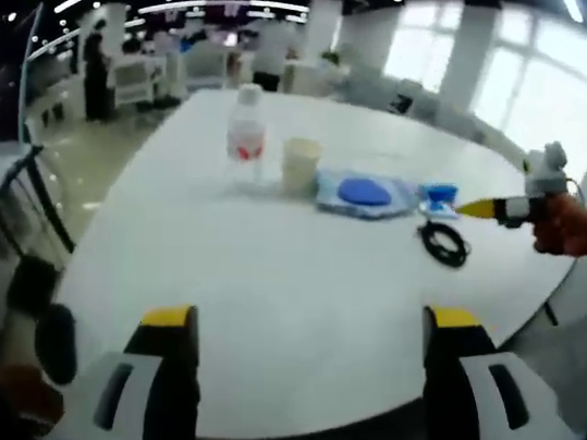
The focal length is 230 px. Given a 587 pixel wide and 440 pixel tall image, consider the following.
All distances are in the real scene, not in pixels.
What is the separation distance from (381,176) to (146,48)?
375.7cm

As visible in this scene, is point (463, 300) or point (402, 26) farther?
point (402, 26)

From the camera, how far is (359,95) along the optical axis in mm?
2004

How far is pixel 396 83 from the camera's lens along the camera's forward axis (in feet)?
7.71

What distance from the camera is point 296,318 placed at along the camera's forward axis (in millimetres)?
237

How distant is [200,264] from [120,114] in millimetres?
3220

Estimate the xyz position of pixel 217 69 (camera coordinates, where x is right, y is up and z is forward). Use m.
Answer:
(-0.798, 1.510, 1.890)

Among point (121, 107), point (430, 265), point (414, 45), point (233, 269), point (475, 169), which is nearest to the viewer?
point (233, 269)

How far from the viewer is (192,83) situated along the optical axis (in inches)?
75.70

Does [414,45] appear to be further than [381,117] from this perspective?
Yes

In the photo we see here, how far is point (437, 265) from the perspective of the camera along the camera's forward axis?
0.32 m

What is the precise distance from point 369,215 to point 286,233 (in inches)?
5.93

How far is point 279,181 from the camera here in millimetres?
424

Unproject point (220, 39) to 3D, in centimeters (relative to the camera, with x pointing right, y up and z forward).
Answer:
(-101.3, 235.9, 226.2)

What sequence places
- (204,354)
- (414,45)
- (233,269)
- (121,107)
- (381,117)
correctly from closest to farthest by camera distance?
(204,354) < (233,269) < (381,117) < (121,107) < (414,45)

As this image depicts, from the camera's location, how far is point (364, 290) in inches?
10.84

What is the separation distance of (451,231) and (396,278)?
195mm

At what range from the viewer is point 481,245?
380 mm

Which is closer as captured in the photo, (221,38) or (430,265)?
(430,265)

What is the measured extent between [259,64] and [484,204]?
9.095 feet

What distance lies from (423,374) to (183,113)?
84.6 cm

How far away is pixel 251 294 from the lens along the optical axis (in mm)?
250

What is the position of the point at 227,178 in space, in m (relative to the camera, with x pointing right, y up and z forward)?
(-0.122, 0.076, 0.407)
